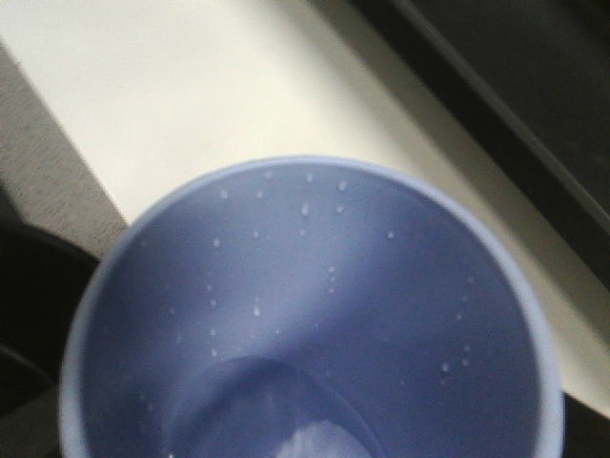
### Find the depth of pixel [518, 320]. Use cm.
around 8.5 cm

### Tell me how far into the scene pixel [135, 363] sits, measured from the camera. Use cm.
around 9.7 cm

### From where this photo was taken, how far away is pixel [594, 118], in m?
around 0.266 m

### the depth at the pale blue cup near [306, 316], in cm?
around 12.7 cm

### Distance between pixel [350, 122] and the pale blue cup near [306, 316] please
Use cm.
around 25.4 cm

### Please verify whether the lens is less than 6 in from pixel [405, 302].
yes

